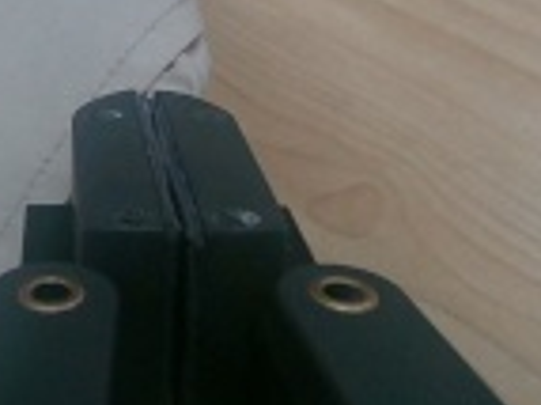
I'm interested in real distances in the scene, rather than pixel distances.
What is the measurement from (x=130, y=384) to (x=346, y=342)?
0.86 inches

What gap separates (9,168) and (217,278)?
0.199ft

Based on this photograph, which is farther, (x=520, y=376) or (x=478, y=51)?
(x=478, y=51)

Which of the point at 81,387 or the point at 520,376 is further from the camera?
the point at 520,376

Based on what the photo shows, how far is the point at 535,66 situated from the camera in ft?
0.636

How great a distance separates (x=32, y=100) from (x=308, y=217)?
0.194ft

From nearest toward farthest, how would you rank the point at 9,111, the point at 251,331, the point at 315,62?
the point at 251,331 → the point at 9,111 → the point at 315,62

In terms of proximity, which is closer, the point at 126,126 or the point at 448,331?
the point at 126,126

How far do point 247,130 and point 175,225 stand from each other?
3.88 inches

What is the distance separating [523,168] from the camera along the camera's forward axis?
0.177 meters

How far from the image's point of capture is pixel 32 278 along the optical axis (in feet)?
0.227

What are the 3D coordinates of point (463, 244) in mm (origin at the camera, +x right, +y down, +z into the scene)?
(34, 7, 165)

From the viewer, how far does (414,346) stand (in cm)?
6.9

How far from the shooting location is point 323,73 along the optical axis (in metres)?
0.186

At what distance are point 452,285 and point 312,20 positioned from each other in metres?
0.070

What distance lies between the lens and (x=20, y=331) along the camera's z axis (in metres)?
0.063

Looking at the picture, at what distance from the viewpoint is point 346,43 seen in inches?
7.54

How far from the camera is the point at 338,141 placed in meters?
0.175

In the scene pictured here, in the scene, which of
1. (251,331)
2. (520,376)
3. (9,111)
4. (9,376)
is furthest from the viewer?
(520,376)

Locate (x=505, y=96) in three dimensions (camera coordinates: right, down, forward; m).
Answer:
(0.048, -0.023, 0.188)

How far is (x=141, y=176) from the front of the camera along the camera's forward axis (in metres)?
0.084

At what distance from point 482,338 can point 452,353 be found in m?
0.089

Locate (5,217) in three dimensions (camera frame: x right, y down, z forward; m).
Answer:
(-0.039, 0.003, 0.118)
